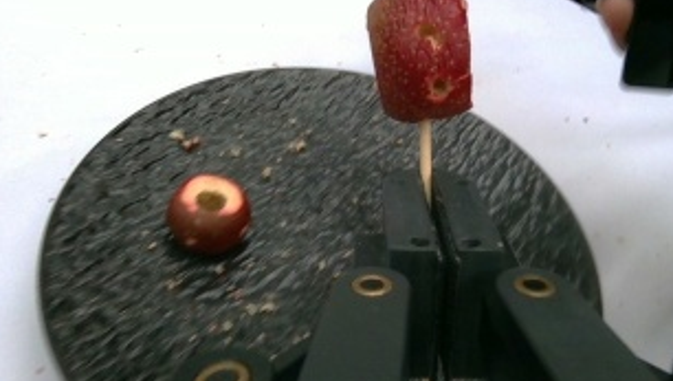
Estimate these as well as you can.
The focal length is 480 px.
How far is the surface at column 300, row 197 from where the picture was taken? 8.4 inches
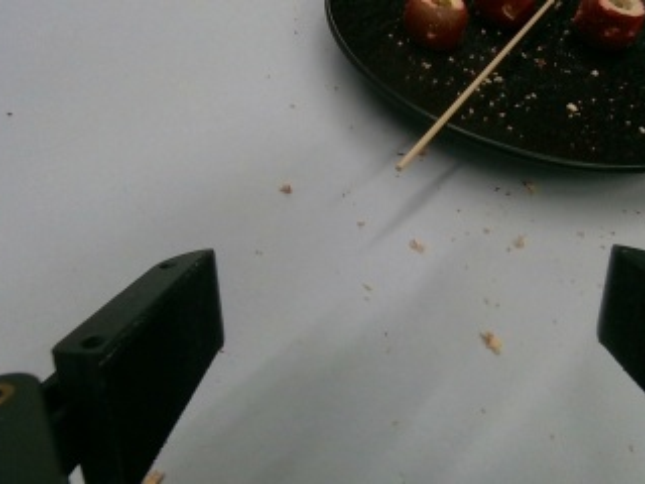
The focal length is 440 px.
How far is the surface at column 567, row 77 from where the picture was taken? 7.7 inches
